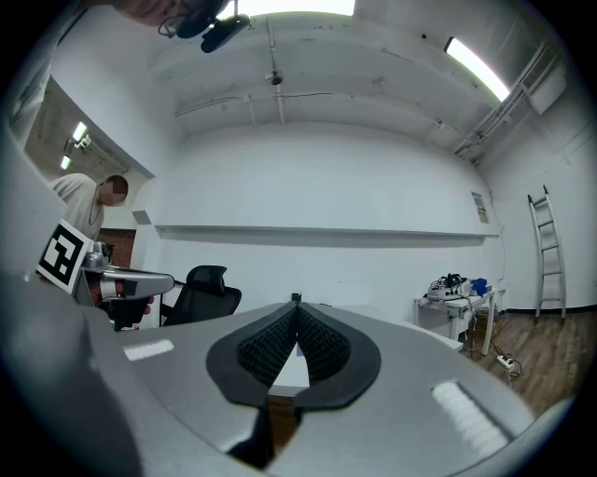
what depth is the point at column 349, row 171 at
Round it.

34 in.

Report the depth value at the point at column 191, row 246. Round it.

33 in.

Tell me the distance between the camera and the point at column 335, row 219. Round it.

31 in.

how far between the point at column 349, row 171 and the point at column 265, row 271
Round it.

33 in.

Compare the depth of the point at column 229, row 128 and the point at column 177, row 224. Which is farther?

The point at column 229, row 128.

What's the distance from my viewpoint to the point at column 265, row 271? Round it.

33 in.

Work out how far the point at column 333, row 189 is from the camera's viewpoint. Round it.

33 in.

